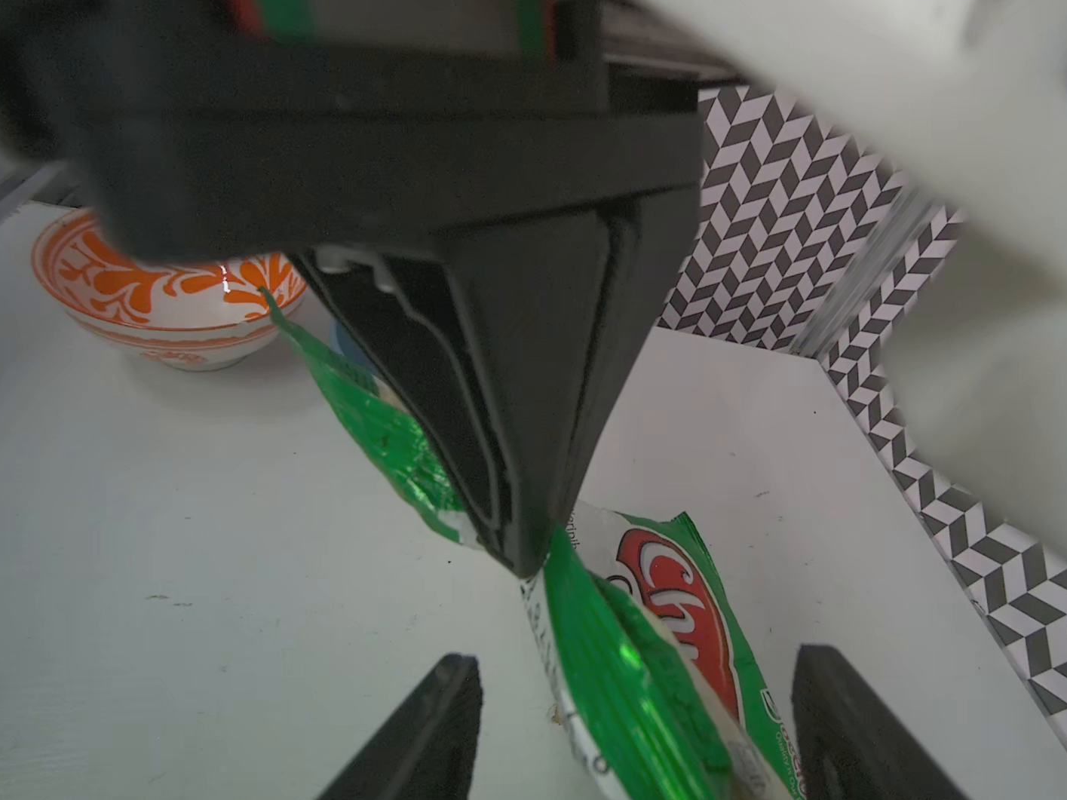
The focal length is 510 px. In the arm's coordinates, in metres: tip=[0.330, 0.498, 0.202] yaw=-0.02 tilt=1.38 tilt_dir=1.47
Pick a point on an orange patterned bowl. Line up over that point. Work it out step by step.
Orange patterned bowl: at (181, 335)
Spot straight below the gripper: (623, 664)
Error right in the picture ≈ -0.201 m
Error up in the picture ≈ 0.190 m
Picture right, in the arm's axes = (cos(yaw), sin(yaw)) = (cos(-0.02), sin(-0.02)) = (1.000, -0.020)
Picture up, in the arm's axes = (-sin(yaw), cos(yaw)) = (0.020, 1.000)
Move = error right × picture right + error up × picture up = -0.201 × (1.000, -0.020) + 0.190 × (0.020, 1.000) = (-0.197, 0.194) m
New position = tip + move = (0.330, 0.498) + (-0.197, 0.194) = (0.133, 0.692) m
Distance to move = √((-0.197)² + 0.194²) = 0.276 m
Lined up to begin with (within 0.02 m)? 0.276 ≥ 0.02, so no
